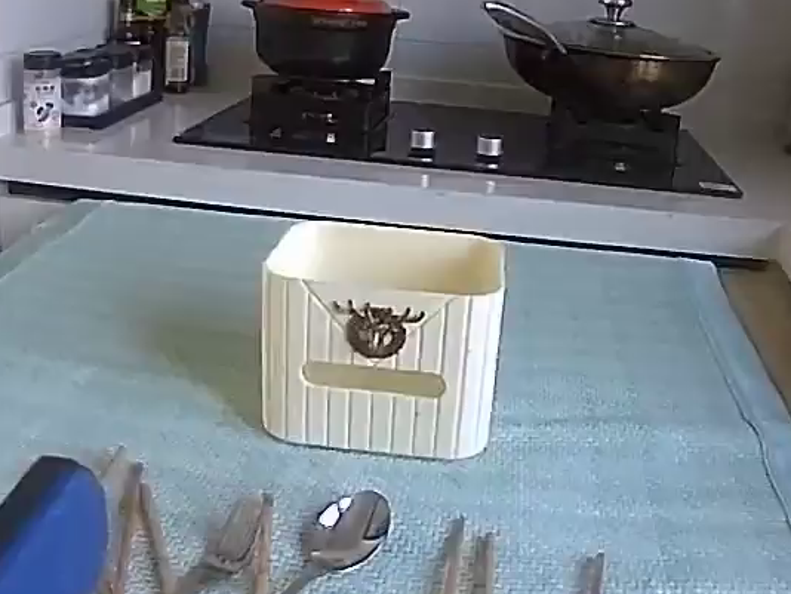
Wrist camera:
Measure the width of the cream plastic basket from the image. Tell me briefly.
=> 155 millimeters, roughly.
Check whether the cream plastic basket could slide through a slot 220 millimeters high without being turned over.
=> Yep.
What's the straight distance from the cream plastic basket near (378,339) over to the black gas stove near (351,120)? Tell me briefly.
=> 738 millimeters
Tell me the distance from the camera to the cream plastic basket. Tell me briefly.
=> Somewhere near 578 millimeters.
